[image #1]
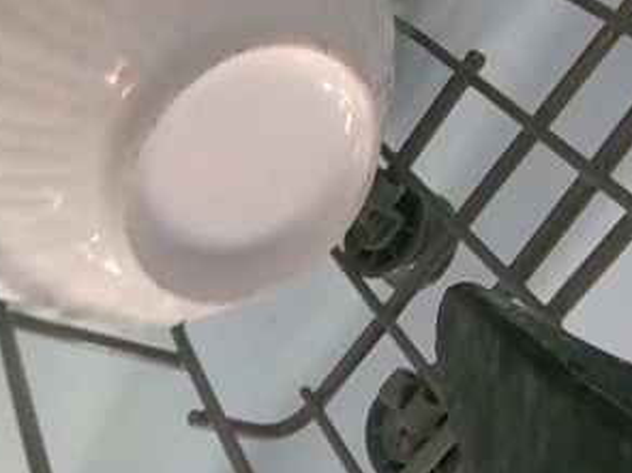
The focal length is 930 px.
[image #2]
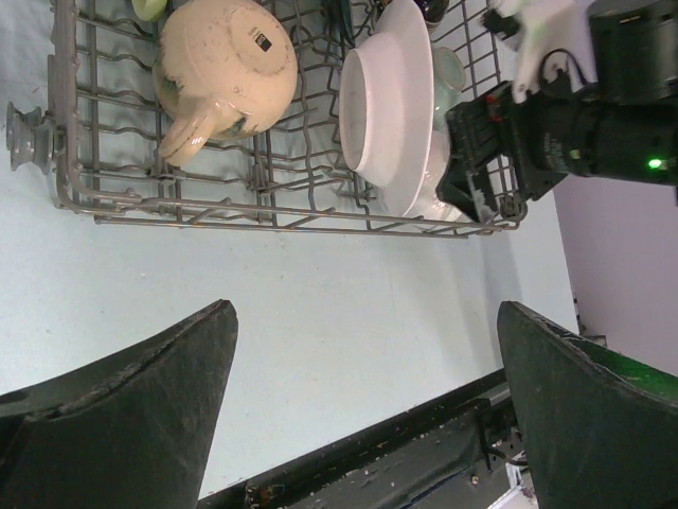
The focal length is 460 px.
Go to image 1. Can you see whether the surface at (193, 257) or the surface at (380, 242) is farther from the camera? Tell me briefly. The surface at (380, 242) is further.
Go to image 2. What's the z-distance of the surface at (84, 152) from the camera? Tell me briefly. 33.3 centimeters or so.
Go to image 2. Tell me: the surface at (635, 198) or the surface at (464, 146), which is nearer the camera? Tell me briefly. That's the surface at (464, 146).
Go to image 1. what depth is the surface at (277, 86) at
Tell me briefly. Looks like 16.0 centimeters.
